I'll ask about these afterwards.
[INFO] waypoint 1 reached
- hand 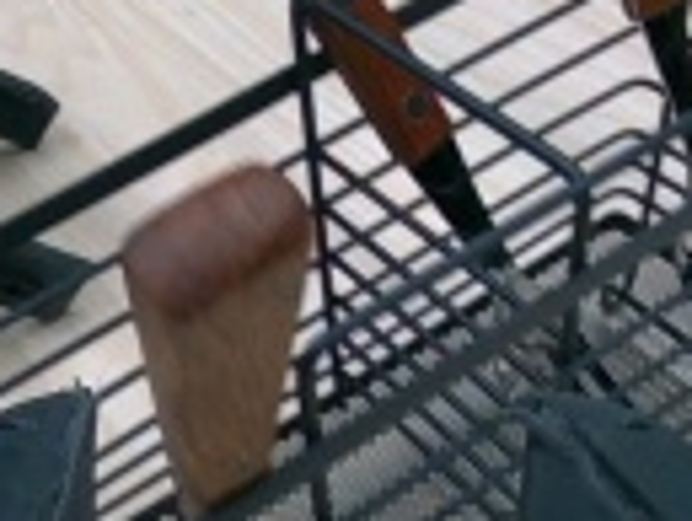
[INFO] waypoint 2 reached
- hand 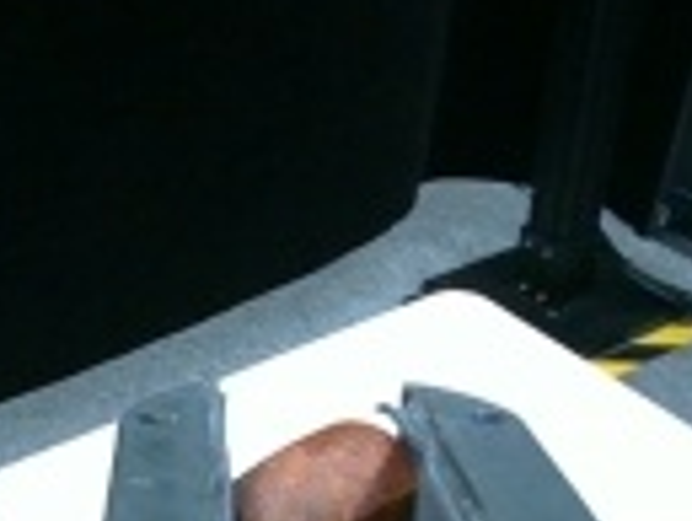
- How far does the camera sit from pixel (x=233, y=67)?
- 1.516 m
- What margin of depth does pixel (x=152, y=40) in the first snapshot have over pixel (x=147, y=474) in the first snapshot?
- 0.169 m
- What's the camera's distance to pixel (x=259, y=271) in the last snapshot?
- 1.728 m
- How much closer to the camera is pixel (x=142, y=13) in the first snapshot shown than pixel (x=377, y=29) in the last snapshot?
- 1.131 m
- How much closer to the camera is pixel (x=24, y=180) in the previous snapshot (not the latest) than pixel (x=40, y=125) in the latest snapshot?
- 0.932 m
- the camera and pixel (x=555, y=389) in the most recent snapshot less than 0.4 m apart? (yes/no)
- No
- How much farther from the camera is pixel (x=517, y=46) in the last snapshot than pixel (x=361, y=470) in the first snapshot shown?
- 1.511 m
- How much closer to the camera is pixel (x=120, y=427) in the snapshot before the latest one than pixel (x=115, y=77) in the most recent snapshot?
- 1.062 m
